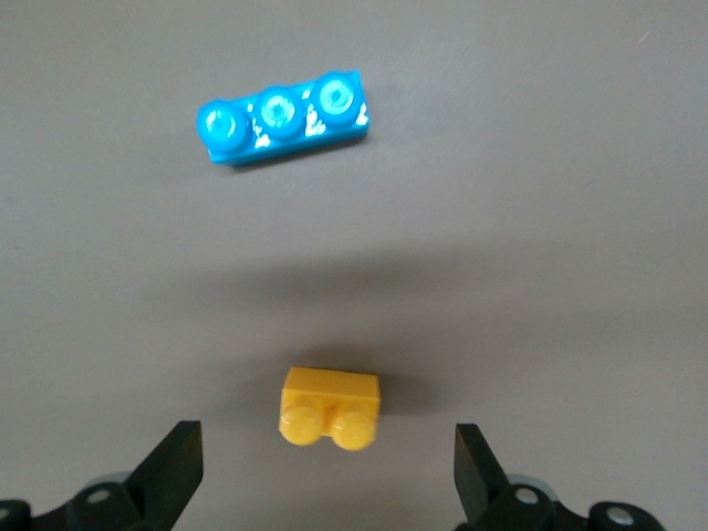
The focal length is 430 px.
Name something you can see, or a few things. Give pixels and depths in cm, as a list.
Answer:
- yellow block (329, 406): 27.4 cm

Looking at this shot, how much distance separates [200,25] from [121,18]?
0.159ft

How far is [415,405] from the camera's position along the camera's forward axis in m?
0.31

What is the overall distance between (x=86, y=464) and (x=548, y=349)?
35.0 cm

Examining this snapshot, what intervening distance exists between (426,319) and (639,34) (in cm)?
23.0

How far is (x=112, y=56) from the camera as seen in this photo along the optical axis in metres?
0.27

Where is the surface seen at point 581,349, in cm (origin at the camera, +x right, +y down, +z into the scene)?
(16.3, 5.7, 31.0)

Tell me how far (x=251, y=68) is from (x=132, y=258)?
14.9cm

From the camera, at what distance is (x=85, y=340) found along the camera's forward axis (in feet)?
0.98

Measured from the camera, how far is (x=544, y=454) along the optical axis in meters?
0.33

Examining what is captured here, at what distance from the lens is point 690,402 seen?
1.051ft

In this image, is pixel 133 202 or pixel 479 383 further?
pixel 479 383

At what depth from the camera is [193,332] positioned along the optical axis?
299mm

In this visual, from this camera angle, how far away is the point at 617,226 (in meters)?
0.29

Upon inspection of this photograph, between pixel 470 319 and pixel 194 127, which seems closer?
pixel 194 127

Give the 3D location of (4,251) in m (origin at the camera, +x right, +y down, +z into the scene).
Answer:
(-0.237, -0.013, 0.286)

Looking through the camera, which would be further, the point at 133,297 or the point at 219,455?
the point at 219,455

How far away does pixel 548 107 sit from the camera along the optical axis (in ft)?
0.92
